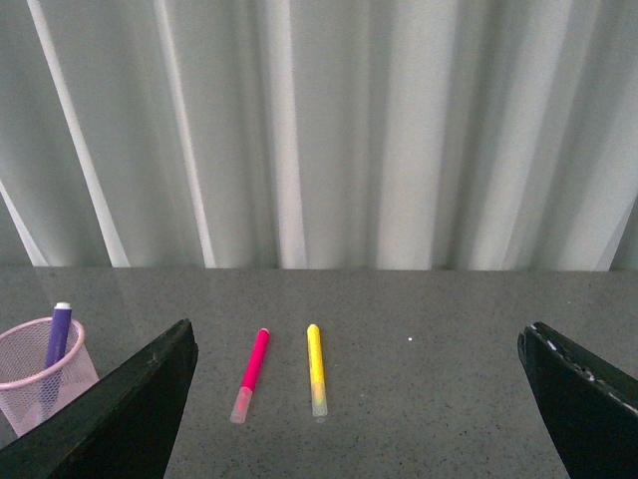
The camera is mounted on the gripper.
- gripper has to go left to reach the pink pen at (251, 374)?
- Yes.
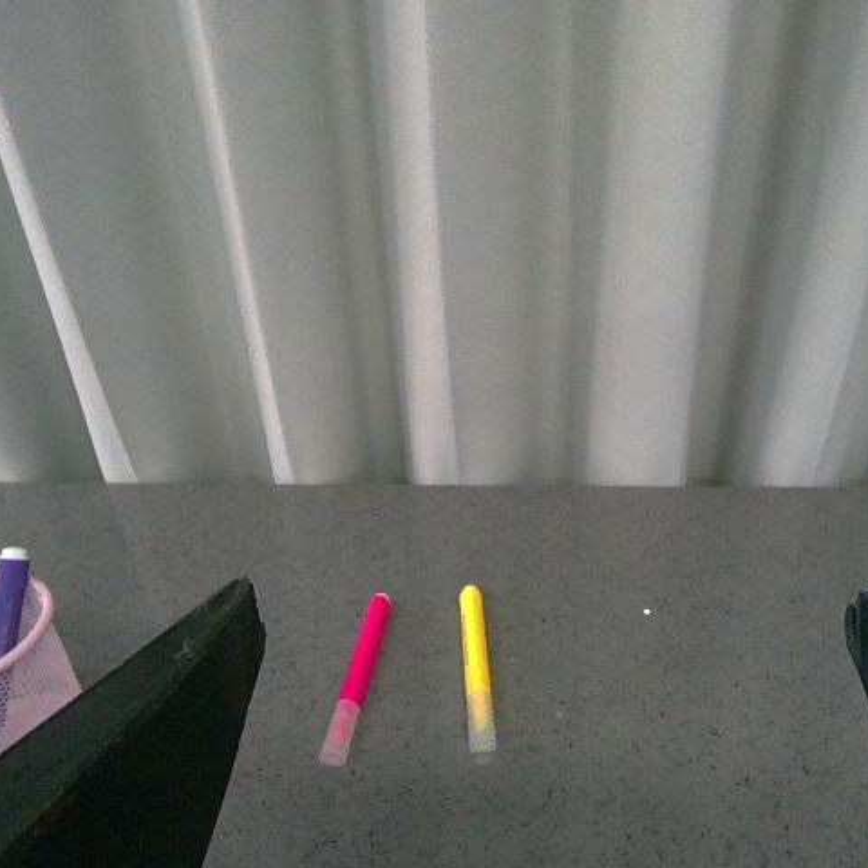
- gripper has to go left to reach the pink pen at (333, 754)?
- Yes.
